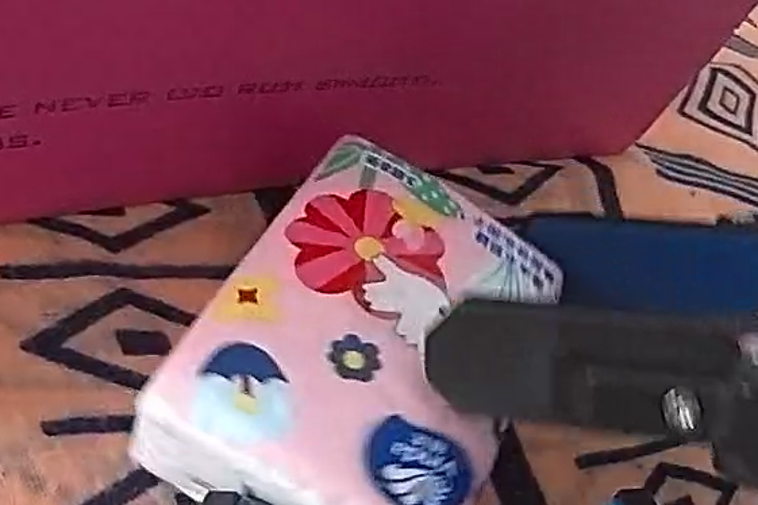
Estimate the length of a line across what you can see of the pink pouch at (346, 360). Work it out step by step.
Actual size ≈ 5.0 cm
Opposite edges: (227, 281), (492, 458)
Size in pixels = √((492 - 227)² + (458 - 281)²) = 319 px
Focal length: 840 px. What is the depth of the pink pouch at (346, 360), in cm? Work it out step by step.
Depth = focal length · actual size / size in pixels = 840 · 5.0 / 319 = 13.2 cm
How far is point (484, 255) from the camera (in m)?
0.153
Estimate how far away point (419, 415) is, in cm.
12.9
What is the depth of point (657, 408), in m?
0.110
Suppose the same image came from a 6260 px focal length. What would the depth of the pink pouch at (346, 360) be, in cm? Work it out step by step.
Depth = focal length · actual size / size in pixels = 6260 · 5.0 / 319 = 98.1 cm
